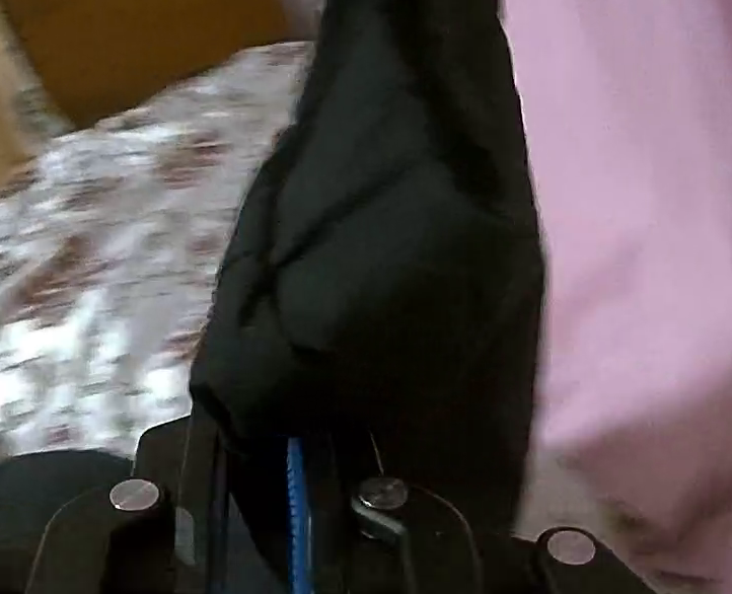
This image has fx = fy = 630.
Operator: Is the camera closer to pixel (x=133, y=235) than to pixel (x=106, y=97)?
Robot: yes
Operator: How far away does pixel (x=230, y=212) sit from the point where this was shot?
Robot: 807 millimeters
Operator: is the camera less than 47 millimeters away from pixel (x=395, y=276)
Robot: no
